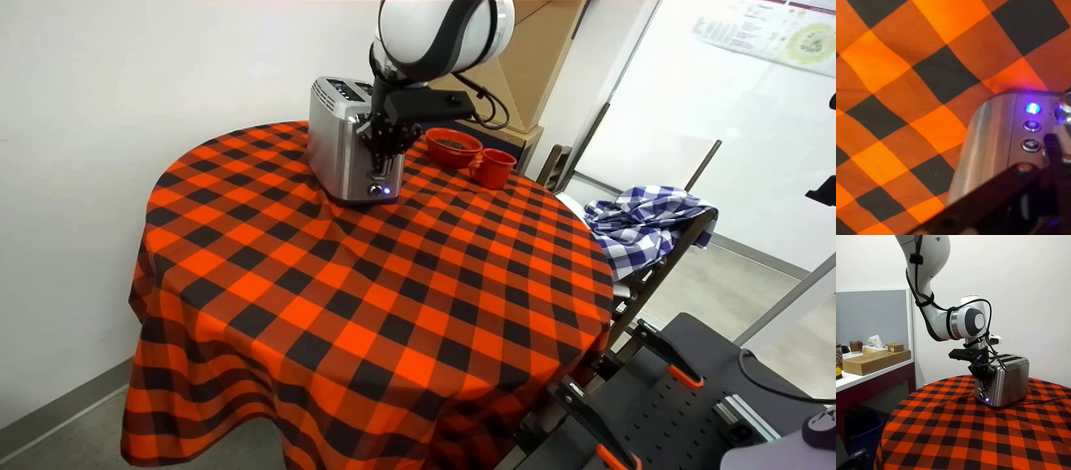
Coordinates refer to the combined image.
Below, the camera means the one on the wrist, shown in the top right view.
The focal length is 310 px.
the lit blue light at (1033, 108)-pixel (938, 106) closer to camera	the lit blue light at (1033, 108)
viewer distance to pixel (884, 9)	9.4 in
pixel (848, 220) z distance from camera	14.9 in
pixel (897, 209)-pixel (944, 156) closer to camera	pixel (944, 156)
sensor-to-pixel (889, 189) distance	13.2 in
